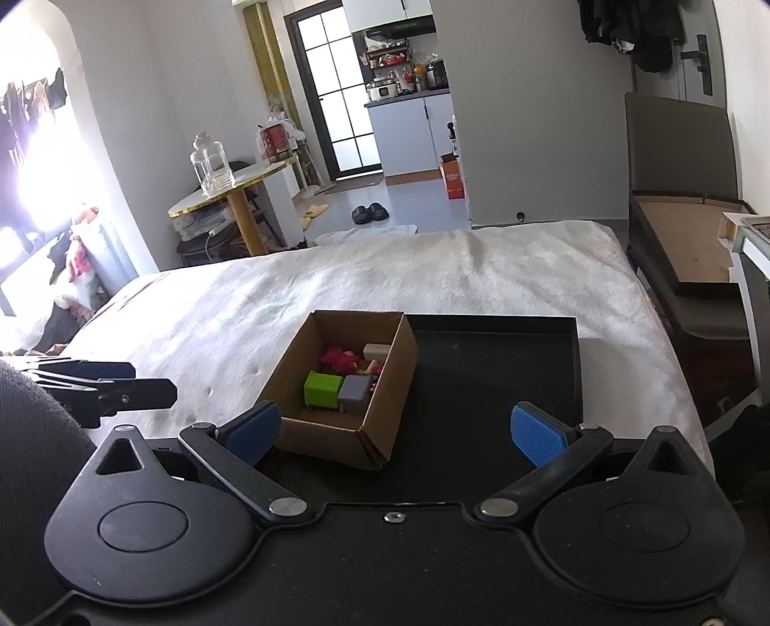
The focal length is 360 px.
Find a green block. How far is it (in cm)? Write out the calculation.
Pixel: (322, 387)
Edge pixels: (319, 407), (325, 375)
Apparent size = √((325 − 319)² + (407 − 375)²) = 33 px
Actual size ≈ 4.3 cm
Depth = focal length × actual size ÷ apparent size = 360 × 4.3 ÷ 33 = 46.9 cm
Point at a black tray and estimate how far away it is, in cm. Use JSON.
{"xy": [455, 450], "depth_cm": 38.2}
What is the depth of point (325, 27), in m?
2.388
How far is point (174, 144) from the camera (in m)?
1.539
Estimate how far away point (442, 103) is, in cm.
230.3
